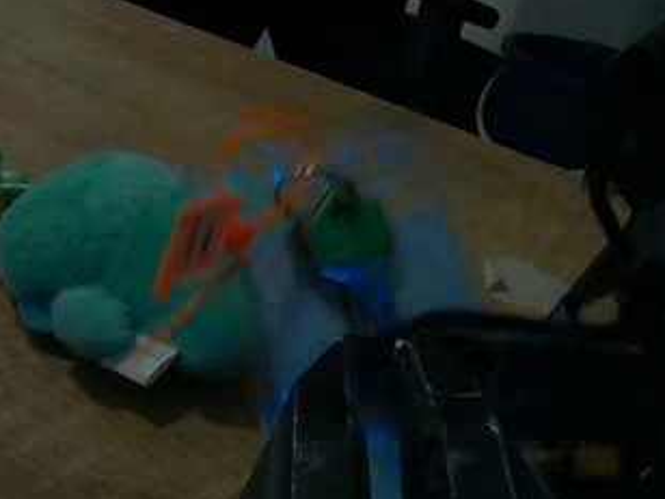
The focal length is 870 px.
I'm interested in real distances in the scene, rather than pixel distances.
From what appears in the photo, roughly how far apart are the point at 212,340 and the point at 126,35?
1.169 feet

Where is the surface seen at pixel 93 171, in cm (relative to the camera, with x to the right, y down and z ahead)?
(-7.8, -2.6, 28.6)

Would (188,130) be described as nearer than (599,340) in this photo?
No

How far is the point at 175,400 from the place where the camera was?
0.263 metres

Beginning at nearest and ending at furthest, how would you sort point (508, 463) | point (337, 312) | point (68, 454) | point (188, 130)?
point (508, 463) < point (337, 312) < point (68, 454) < point (188, 130)

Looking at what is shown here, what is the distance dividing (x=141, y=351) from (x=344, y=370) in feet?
0.556

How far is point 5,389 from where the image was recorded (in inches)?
9.94

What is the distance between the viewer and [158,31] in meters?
0.574

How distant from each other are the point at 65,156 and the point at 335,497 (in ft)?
1.119

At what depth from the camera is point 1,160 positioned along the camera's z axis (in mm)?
348

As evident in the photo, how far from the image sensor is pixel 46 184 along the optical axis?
0.284m

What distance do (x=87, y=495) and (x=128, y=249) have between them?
0.250 feet

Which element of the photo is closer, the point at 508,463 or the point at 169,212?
the point at 508,463

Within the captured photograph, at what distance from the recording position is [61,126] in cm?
41.5

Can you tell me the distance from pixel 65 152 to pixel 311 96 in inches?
7.07

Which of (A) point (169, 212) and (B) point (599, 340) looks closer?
(B) point (599, 340)

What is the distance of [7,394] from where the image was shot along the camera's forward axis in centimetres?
25.1

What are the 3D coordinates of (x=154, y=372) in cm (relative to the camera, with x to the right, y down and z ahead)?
(-5.1, 3.5, 24.9)

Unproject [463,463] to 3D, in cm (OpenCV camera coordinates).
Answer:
(1.2, 1.9, 7.7)

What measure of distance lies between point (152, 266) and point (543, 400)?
0.411 feet

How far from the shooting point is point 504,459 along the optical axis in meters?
0.079

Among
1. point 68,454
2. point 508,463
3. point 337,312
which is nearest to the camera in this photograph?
point 508,463

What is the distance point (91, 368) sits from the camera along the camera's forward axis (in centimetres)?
26.8
